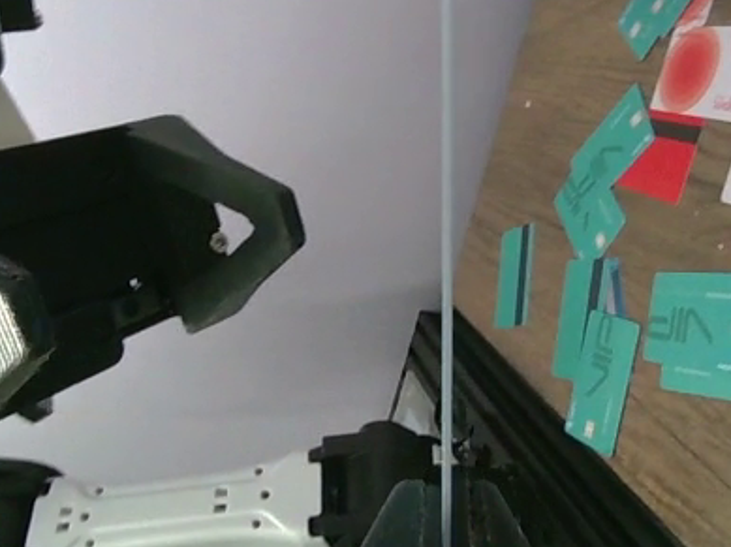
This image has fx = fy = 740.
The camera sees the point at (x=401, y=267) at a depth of 0.791 meters.
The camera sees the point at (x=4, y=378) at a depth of 0.147 meters.
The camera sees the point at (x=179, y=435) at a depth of 0.802 meters.
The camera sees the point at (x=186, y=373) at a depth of 0.783 meters.
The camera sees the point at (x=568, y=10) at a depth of 0.600 meters.
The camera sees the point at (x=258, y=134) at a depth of 0.720 meters.
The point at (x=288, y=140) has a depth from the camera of 0.727 meters.
